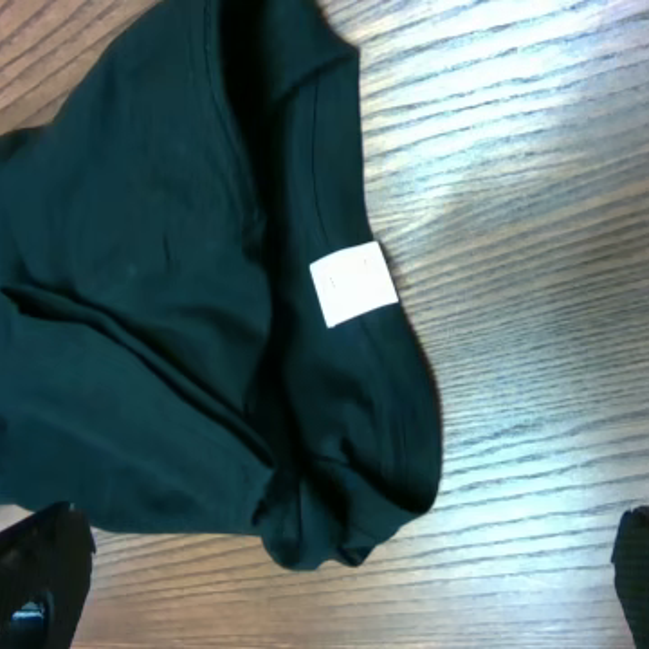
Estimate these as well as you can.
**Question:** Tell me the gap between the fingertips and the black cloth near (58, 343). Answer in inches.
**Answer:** Close to 8.1in.

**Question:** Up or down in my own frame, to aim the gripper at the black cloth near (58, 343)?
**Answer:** You'd move down.

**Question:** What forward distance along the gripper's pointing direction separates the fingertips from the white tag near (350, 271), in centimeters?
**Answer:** Looks like 14.6cm.

